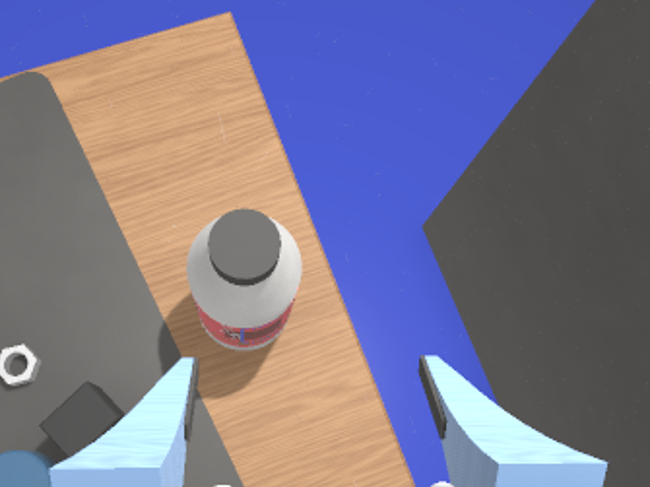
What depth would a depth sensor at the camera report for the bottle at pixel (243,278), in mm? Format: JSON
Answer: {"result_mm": 302}
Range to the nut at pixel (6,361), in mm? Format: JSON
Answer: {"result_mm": 398}
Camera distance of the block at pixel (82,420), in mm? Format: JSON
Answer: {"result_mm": 364}
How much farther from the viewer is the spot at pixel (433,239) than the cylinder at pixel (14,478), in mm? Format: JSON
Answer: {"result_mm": 982}
